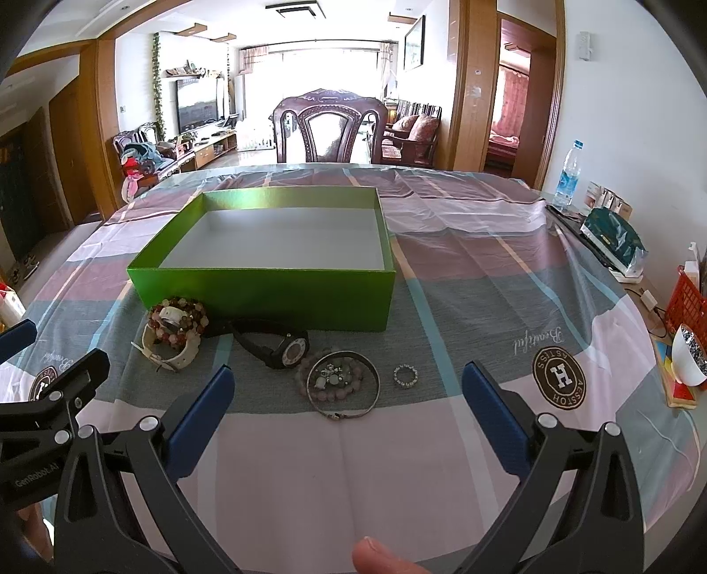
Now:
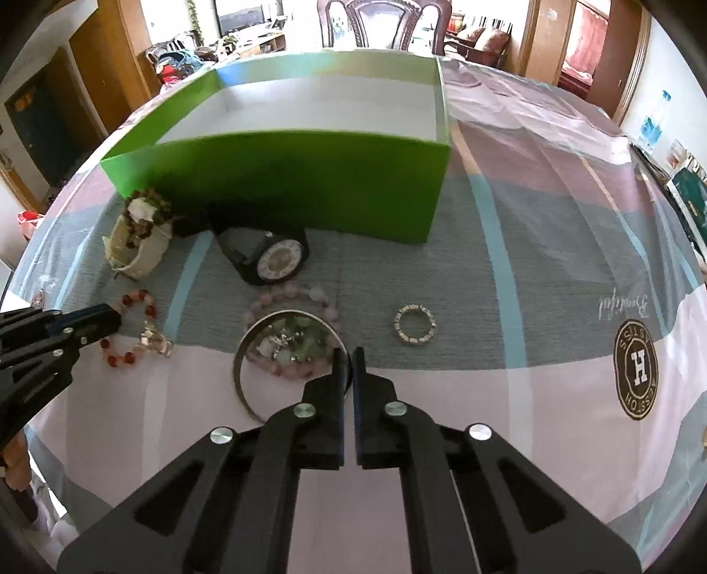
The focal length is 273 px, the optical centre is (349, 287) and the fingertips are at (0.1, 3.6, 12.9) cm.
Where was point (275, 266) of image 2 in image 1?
[290, 356]
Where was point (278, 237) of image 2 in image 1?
[293, 337]
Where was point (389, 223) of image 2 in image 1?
[359, 322]
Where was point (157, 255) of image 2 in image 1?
[194, 352]
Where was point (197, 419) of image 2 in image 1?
[251, 460]
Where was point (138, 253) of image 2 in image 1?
[182, 351]
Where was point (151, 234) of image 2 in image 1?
[187, 336]
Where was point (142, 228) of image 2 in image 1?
[177, 331]
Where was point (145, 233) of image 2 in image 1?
[181, 335]
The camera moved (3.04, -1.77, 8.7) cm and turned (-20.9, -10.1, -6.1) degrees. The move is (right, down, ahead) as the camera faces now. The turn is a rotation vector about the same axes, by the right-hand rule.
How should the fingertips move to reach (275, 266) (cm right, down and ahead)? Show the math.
Match in image 1: (290, 356)
Lens distortion: small
With the camera's turn undone = (290, 356) rotated by (20.9, 10.1, 6.1) degrees = (339, 251)
Disparity in x = 339 - 275 = 64 px
Pixels from centre = 339 - 349 = -10 px
Depth = (focal length * move right - pixels from centre * move ahead) / disparity = (273 * 3.04 - (-10) * 8.7) / 64 = (829.92 - (-87)) / 64 = 916.92 / 64 = 14.3 cm
Right of the camera = (x - centre x) * depth / focal length = (275 - 349) * 14.3 / 273 = -3.9 cm
Down from the camera = (y - centre y) * depth / focal length = (266 - 287) * 14.3 / 273 = -1.1 cm
Offset = (right, down, depth) - fingertips = (-3.9, -1.1, 14.3) - (0.1, 3.6, 12.9) = (-4.0, -4.7, 1.4) cm
Between the fingers? no
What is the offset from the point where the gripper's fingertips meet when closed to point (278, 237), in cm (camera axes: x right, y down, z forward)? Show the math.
Match in image 1: (293, 337)
Lens distortion: small
With the camera's turn undone = (293, 337) rotated by (20.9, 10.1, 6.1) degrees = (343, 233)
Disparity in x = 343 - 278 = 65 px
Pixels from centre = 343 - 349 = -6 px
Depth = (focal length * move right - pixels from centre * move ahead) / disparity = (273 * 3.04 - (-6) * 8.7) / 65 = (829.92 - (-52.2)) / 65 = 882.12 / 65 = 13.6 cm
Right of the camera ~ -3.7 cm
Down from the camera ~ -2.6 cm
Offset = (right, down, depth) - fingertips = (-3.7, -2.6, 13.6) - (0.1, 3.6, 12.9) = (-3.8, -6.2, 0.7) cm
Between the fingers? no
